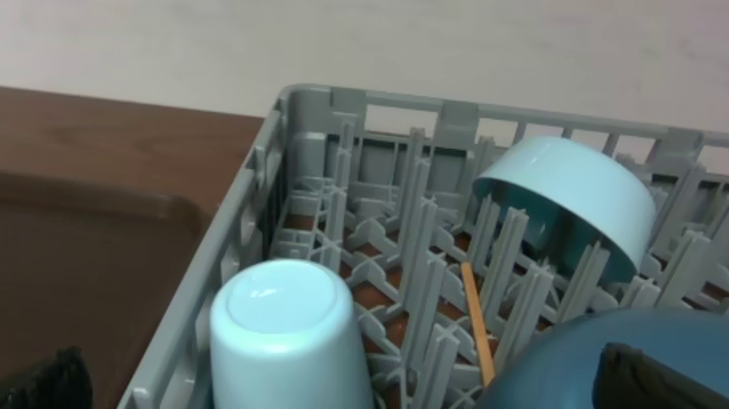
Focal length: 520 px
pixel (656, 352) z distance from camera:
206 millimetres.
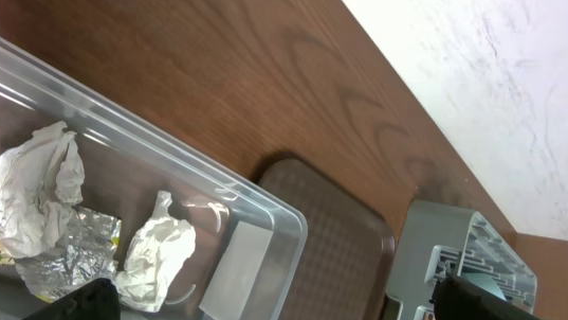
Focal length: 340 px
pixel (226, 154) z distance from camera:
349 millimetres.
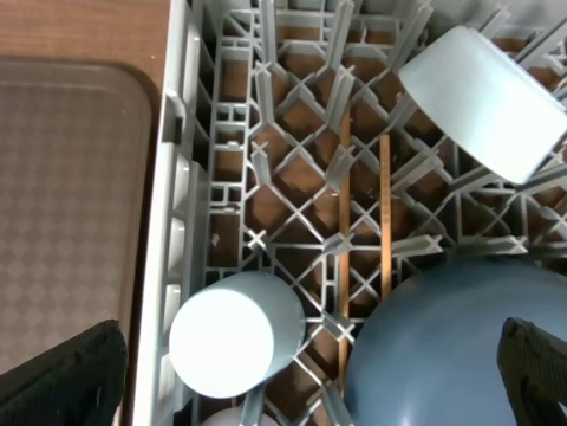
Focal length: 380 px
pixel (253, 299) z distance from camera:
206 millimetres.
